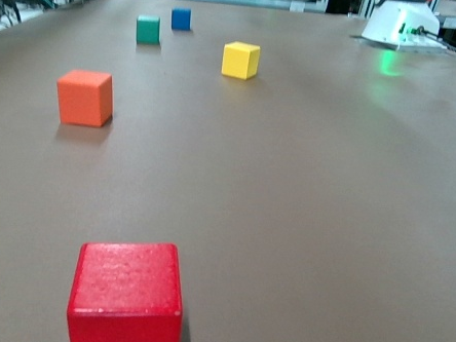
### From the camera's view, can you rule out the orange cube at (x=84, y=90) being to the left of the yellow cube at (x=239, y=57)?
No

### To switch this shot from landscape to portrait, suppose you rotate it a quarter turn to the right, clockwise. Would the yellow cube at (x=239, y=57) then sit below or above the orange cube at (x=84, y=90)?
Below

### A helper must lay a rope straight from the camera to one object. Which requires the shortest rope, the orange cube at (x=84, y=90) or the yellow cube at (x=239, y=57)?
The orange cube

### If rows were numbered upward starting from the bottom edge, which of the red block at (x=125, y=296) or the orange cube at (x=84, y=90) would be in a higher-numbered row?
The orange cube

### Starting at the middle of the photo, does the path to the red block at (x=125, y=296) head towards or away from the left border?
Towards

